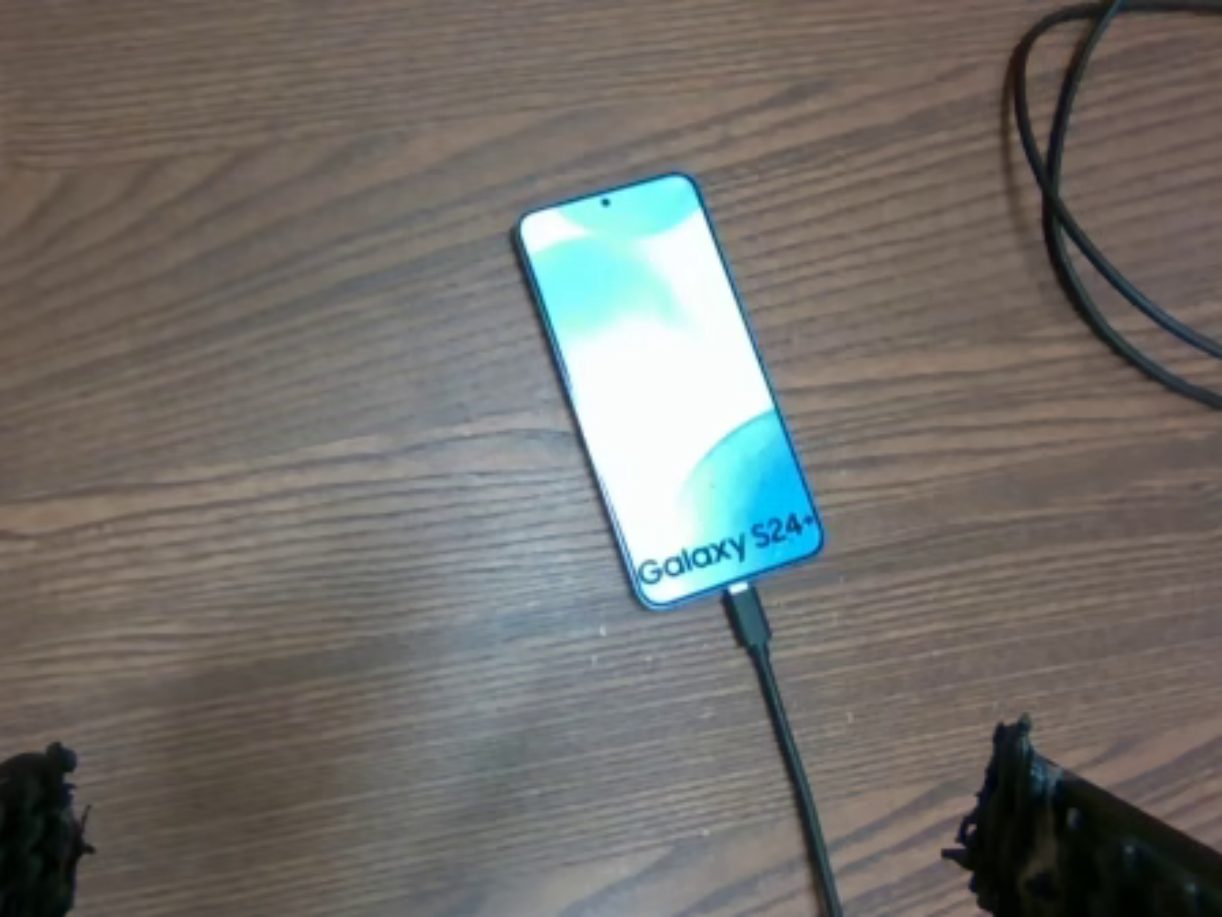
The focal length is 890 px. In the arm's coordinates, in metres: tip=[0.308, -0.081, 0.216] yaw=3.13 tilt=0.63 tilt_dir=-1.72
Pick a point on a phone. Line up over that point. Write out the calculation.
Phone: at (680, 421)
Where the gripper would land: (428, 695)
Error right in the picture ≈ 0.091 m
Error up in the picture ≈ 0.101 m
Picture right, in the arm's axes = (cos(yaw), sin(yaw)) = (cos(3.13), sin(3.13)) = (-1.000, 0.012)
Picture up, in the arm's axes = (-sin(yaw), cos(yaw)) = (-0.012, -1.000)
Move = error right * picture right + error up * picture up = 0.091 * (-1.000, 0.012) + 0.101 * (-0.012, -1.000) = (-0.092, -0.100) m
Goal = tip + move = (0.308, -0.081) + (-0.092, -0.100) = (0.216, -0.181) m
Length of the move = sqrt((-0.092)^2 + (-0.100)^2) = 0.136 m
Lined up before the move (within 0.02 m)? 0.136 >= 0.02, so no
